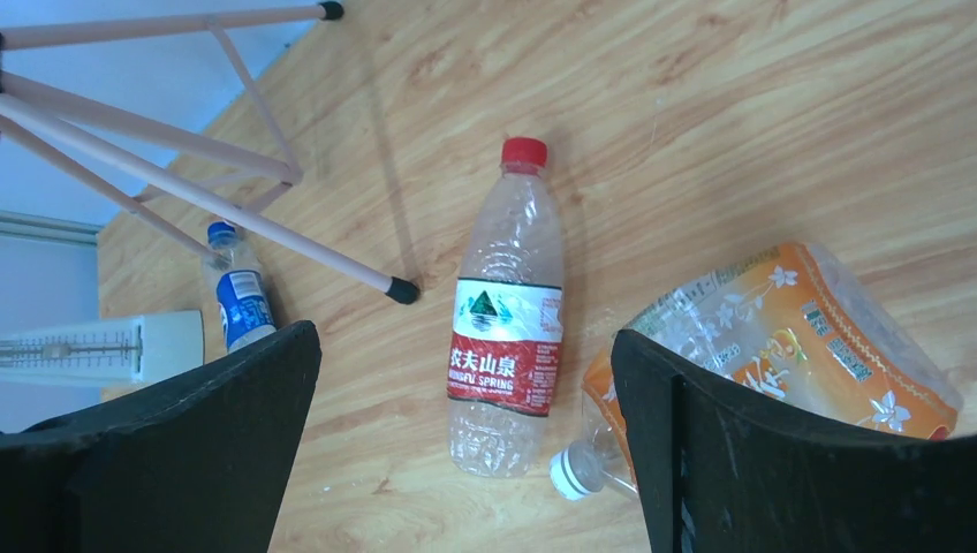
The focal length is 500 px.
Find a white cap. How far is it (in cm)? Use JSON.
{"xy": [568, 484], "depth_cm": 29.7}
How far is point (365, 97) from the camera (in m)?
0.497
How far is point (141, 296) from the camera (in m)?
0.736
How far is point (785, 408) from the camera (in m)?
0.084
